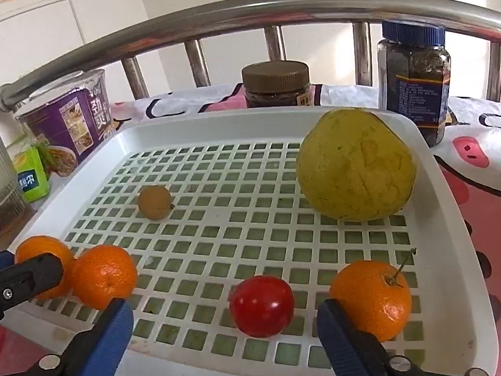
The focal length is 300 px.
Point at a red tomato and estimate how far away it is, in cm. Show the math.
Pixel: (262, 306)
Endpoints: (232, 318), (293, 295)
Size in pixels = sqrt((293 - 232)**2 + (318 - 295)**2) = 65 px
Actual size ~ 2.9 cm
Depth = focal length * actual size / size in pixels = 300 * 2.9 / 65 = 13.4 cm
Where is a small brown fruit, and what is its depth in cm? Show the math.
Pixel: (155, 201)
Endpoints: (154, 185), (154, 220)
Size in pixels = 220 - 185 = 35 px
Actual size ~ 2.6 cm
Depth = focal length * actual size / size in pixels = 300 * 2.6 / 35 = 22.3 cm
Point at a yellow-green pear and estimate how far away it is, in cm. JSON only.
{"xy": [356, 165], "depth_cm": 13.8}
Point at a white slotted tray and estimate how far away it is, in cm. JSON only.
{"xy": [439, 231], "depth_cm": 13.5}
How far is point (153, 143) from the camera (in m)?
0.314
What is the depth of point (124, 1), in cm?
112.0
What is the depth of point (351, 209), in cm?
15.2
